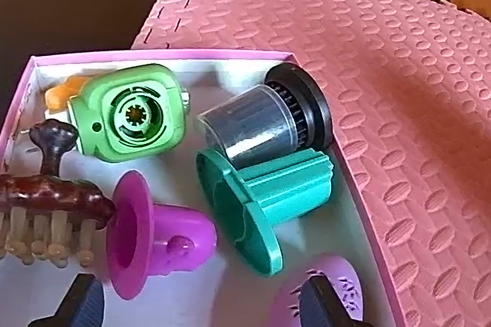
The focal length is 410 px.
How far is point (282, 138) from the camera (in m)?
0.213
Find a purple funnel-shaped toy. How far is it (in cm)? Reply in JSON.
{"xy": [153, 239], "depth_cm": 16.0}
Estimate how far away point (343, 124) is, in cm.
28.6
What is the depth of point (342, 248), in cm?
20.4
